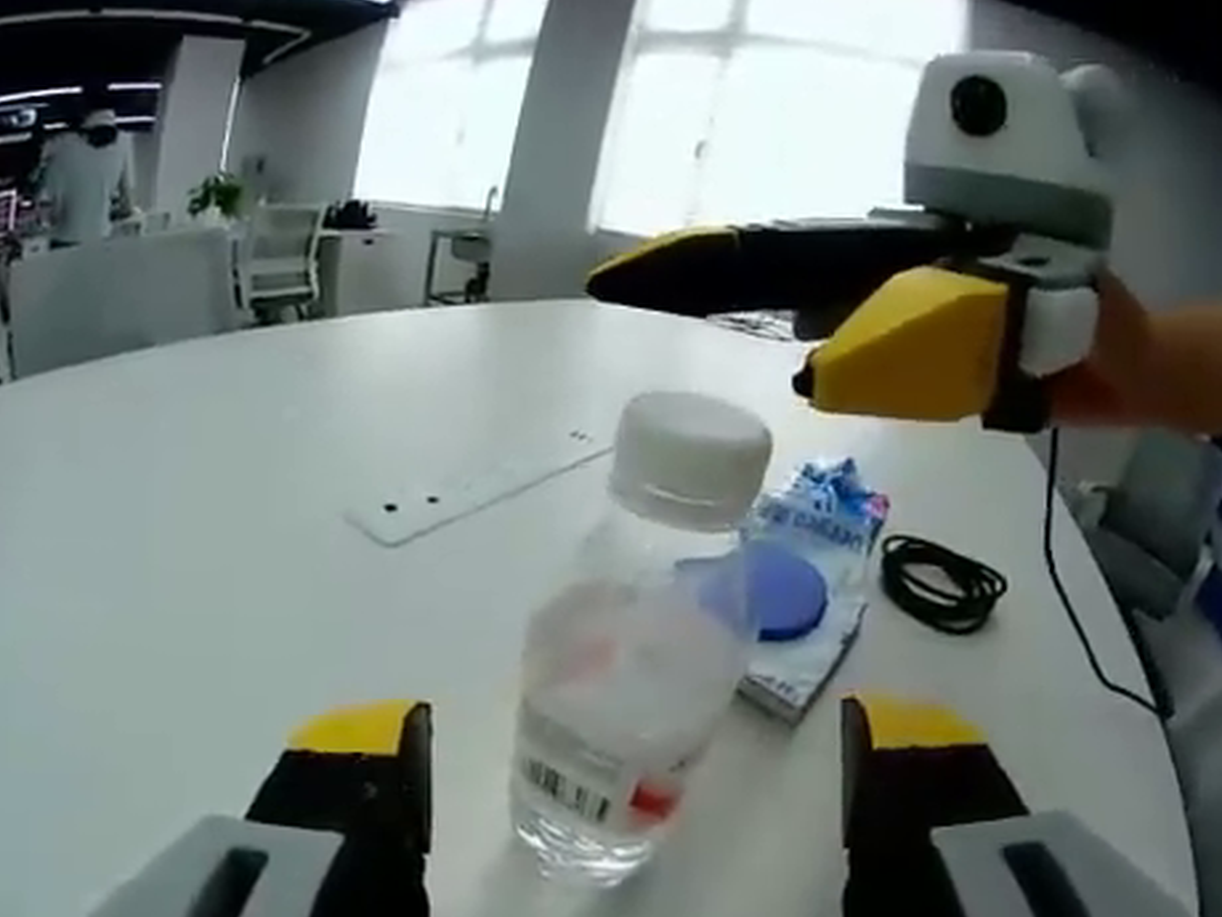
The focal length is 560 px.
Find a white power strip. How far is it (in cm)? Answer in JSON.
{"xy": [394, 516], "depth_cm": 35.8}
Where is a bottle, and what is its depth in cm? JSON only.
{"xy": [636, 649], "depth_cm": 11.3}
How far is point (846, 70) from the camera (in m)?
2.008
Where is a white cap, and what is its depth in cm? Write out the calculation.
Position in the image: (689, 463)
Endpoints: (617, 442), (761, 478)
Span in pixels = √((761 - 617)² + (478 - 442)²) = 148 px
Actual span ≈ 3.0 cm
Depth = focal length · actual span / span in pixels = 560 · 3.0 / 148 = 11.4 cm
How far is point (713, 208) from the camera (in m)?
2.533
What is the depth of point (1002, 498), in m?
0.657
